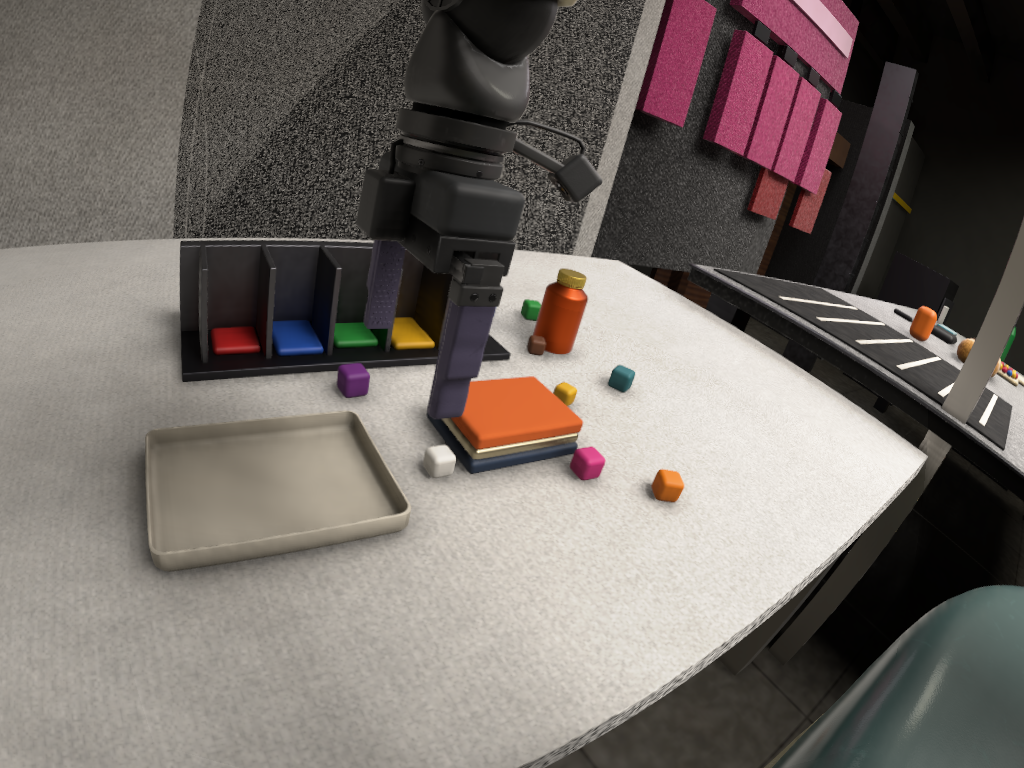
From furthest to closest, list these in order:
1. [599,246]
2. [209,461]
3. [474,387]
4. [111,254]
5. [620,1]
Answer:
[599,246], [620,1], [111,254], [474,387], [209,461]

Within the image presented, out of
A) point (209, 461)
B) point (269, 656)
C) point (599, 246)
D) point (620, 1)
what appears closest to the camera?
point (269, 656)

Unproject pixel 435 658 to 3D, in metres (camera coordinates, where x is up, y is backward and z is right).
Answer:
(-0.193, -0.336, -0.054)

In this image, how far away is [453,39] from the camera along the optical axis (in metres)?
0.227

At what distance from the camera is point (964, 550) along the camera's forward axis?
1.982 meters

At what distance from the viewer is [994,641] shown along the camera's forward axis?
12.5 centimetres

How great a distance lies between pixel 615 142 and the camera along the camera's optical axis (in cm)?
171.0

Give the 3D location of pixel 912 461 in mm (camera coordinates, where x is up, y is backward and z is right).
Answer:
(-159, -863, 819)

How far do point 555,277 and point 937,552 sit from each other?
234.9cm

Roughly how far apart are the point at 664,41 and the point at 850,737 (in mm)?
2187

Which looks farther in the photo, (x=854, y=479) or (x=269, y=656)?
(x=854, y=479)

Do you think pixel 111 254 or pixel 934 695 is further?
pixel 111 254

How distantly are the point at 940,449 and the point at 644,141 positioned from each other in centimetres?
169.6

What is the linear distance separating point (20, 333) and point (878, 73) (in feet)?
22.787

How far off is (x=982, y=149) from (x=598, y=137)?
17.623 feet

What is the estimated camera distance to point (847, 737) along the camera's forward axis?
99 millimetres

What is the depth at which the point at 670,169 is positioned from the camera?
7.296 ft

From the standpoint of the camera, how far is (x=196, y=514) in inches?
14.91

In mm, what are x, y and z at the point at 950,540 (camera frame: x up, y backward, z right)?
(-826, -2042, 2316)

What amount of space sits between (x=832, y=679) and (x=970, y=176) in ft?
18.564

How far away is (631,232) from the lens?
2.303m

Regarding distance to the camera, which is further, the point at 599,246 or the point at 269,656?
the point at 599,246

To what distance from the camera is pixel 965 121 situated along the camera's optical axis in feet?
12.279
